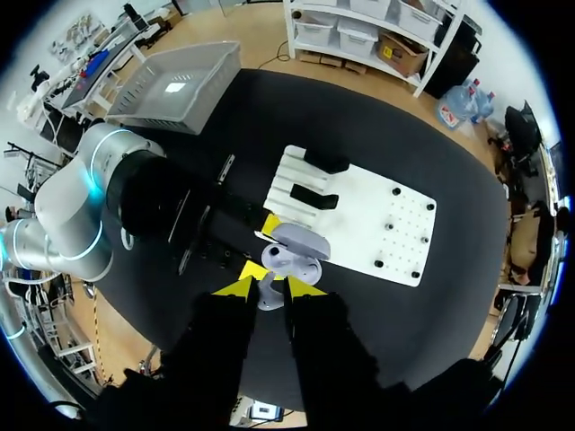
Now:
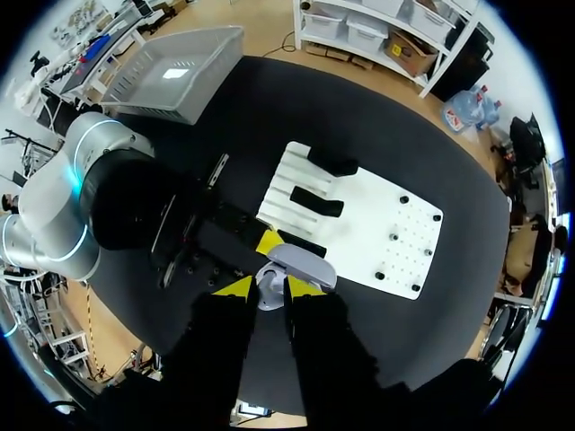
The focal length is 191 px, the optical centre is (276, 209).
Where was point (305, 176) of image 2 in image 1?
[302, 175]
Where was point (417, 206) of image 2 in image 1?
[409, 196]
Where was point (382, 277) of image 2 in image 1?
[381, 264]
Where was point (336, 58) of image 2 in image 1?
[330, 65]
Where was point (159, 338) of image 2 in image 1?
[168, 335]
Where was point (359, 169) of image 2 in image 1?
[351, 165]
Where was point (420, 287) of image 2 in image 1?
[419, 274]
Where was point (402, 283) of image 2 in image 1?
[401, 270]
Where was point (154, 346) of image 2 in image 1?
[160, 345]
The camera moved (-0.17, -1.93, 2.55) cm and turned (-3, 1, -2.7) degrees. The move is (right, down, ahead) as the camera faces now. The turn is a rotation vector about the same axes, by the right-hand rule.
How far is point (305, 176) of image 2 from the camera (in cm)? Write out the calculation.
Same point in image 1: (302, 175)
Lens distortion: small
With the camera's turn undone = (302, 175) rotated by (3, -1, 2.7) degrees = (301, 166)
Shift in y = 166 - 176 = -10 px
Pixels from centre = 166 - 209 = -43 px
Depth = (focal length × move down - pixels from centre × move ahead) / shift = (191 × (-1.93) - (-43) × 2.55) / (-10) = (-368.63 - (-109.65)) / (-10) = -258.98 / (-10) = 25.9 cm
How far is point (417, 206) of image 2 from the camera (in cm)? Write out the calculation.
Same point in image 1: (409, 196)
Lens distortion: too large to triangulate
Depth by eye ≈ 24.4 cm
